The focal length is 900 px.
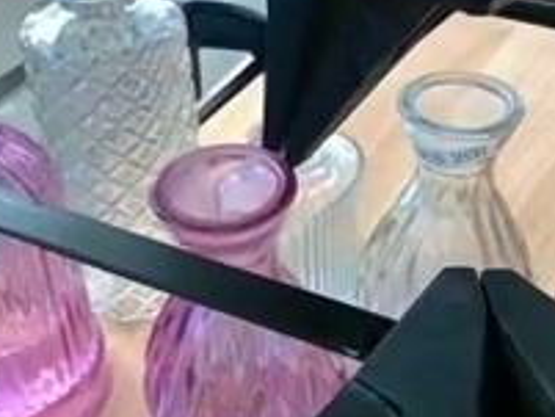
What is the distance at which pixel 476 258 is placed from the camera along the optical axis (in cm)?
28.9

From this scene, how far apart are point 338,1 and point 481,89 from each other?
70mm

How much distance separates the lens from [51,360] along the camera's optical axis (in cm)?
29.5

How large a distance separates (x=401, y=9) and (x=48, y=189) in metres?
0.137

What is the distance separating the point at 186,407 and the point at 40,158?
0.089 m

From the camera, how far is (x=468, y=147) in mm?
258

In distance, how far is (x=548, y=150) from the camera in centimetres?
42.8

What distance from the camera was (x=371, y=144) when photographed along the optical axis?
440mm

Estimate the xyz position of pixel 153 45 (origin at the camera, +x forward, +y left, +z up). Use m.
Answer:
(0.300, 0.040, 0.054)

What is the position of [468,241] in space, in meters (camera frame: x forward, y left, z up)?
(0.286, -0.062, -0.011)

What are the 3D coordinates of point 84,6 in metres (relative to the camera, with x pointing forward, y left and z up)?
(0.288, 0.059, 0.064)

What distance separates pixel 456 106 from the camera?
0.869ft

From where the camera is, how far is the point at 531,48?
0.509 metres

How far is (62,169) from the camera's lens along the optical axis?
0.311 metres

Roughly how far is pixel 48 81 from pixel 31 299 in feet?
0.225

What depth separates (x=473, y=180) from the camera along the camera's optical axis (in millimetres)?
272
